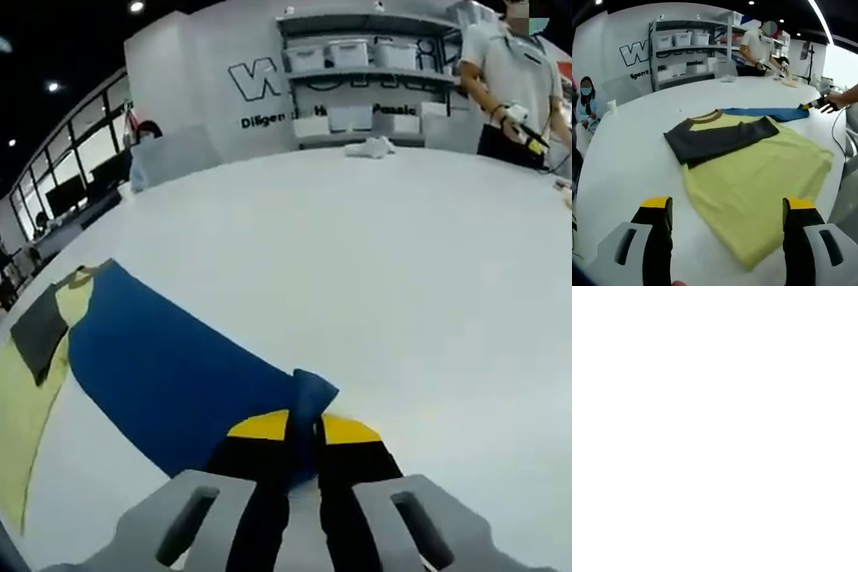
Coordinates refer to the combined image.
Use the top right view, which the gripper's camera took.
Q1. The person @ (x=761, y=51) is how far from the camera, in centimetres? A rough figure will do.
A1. Looks like 119 cm.

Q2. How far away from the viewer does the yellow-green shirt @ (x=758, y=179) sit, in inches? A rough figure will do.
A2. It's roughly 9 in from the lens.

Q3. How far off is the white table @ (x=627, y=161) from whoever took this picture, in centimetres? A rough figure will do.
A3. It's 28 cm away.

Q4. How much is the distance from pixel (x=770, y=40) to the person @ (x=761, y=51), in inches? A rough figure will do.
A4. They're about 9 in apart.

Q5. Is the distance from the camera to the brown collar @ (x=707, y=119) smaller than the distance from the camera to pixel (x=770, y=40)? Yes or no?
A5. yes

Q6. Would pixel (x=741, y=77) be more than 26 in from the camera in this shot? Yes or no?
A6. yes

